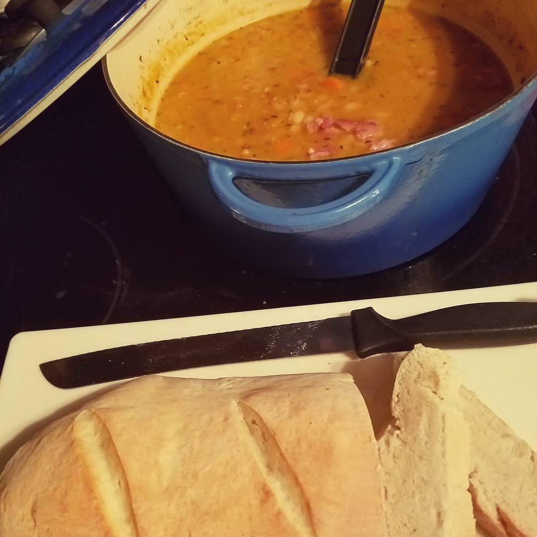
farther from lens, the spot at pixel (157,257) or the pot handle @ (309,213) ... spot at pixel (157,257)
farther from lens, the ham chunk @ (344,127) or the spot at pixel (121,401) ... ham chunk @ (344,127)
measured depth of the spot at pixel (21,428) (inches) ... 22
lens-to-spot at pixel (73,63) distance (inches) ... 21
